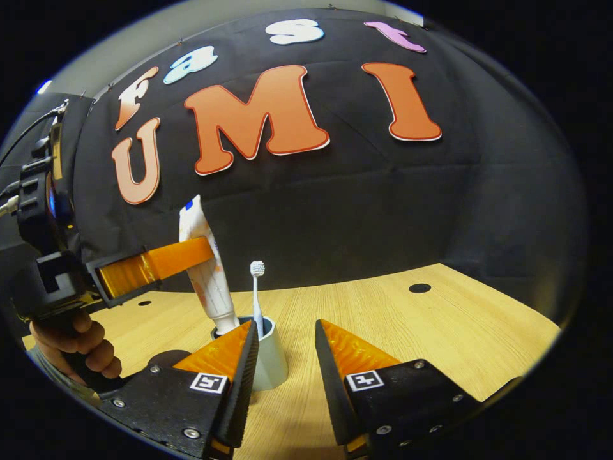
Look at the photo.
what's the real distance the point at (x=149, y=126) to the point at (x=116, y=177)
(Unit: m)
0.250 meters or so.

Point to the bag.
This photo doesn't show any bag.

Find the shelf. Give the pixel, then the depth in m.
I don't see the shelf anywhere in the frame.

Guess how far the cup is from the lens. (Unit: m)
That's 0.163 meters.

